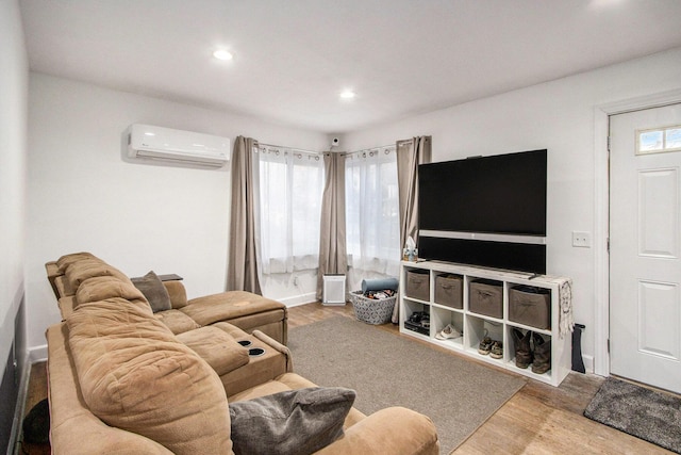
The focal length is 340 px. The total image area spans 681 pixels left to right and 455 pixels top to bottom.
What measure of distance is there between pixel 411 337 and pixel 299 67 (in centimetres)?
287

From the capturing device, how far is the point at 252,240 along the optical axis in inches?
168

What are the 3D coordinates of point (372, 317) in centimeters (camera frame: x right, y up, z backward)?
(39, -107, -409)

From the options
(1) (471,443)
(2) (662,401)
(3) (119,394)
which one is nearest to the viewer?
(3) (119,394)

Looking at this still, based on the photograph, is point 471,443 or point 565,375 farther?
point 565,375

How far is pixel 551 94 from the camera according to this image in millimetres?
3062

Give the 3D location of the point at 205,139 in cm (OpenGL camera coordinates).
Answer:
(-147, 97, -374)

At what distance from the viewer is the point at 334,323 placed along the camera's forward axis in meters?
4.13

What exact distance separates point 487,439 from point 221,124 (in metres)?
3.98

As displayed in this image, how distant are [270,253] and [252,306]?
5.41 feet

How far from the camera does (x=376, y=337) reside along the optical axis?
12.1 feet

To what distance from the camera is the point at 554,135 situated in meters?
3.05

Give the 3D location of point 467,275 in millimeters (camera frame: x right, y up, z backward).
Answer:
(1202, -453, -3234)

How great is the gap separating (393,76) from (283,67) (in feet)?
3.08

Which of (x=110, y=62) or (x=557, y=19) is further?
(x=110, y=62)

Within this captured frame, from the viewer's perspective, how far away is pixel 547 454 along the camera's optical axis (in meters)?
1.92

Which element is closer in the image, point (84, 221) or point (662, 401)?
point (662, 401)

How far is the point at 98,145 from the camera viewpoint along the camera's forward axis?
10.8 feet

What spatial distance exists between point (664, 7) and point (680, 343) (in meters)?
2.27

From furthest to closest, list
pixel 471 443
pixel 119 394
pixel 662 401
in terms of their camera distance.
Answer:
1. pixel 662 401
2. pixel 471 443
3. pixel 119 394

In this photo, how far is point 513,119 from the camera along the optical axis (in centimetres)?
332

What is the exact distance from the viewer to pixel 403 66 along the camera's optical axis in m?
2.78

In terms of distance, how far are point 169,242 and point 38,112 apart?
1583mm
